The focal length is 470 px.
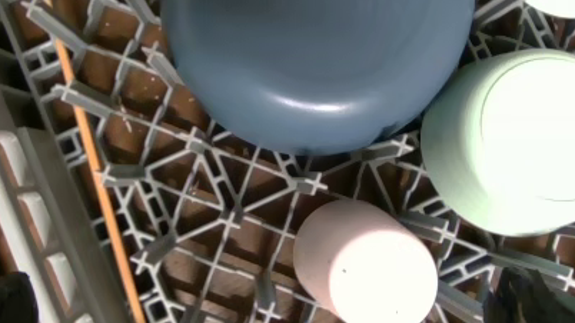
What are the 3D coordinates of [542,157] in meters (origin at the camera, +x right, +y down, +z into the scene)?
(0.139, -0.002, 0.264)

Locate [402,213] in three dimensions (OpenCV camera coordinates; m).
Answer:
(0.082, 0.037, 0.343)

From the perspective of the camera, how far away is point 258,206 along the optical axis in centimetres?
34.0

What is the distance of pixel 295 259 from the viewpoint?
320 millimetres

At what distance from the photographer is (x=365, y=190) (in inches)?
13.61

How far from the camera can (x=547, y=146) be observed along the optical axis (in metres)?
0.265

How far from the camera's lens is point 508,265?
34.6cm

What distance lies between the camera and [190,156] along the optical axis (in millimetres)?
336

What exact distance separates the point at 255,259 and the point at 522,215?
0.177 m

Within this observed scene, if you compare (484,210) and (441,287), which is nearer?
(484,210)

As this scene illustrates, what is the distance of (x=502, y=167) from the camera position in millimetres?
263

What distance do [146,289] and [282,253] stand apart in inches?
3.96

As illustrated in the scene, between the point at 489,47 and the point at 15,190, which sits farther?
the point at 489,47

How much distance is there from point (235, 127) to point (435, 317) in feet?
0.679

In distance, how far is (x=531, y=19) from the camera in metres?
0.353

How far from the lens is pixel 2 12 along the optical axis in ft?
1.052

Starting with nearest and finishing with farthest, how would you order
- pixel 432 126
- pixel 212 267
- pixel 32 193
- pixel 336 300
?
pixel 336 300, pixel 32 193, pixel 432 126, pixel 212 267

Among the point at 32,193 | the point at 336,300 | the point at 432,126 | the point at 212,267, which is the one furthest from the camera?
the point at 212,267

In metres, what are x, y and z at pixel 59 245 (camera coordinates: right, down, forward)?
(-0.138, 0.051, 0.273)

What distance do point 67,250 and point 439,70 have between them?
0.248 metres

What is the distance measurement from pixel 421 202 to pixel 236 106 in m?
0.162

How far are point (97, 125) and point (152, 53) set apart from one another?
9.3 cm

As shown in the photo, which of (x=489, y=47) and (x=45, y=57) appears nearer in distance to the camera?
(x=45, y=57)
